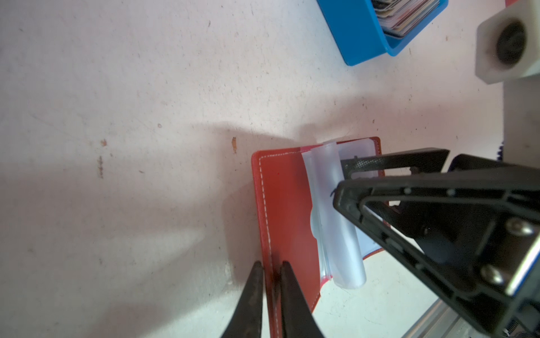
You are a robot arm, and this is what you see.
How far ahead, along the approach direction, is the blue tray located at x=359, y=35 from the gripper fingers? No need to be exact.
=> Approx. 4 inches
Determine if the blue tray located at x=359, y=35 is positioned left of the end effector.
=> Nope
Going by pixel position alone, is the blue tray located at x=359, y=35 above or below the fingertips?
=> Above
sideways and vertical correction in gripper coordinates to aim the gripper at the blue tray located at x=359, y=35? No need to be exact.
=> Right: 3 inches, up: 4 inches
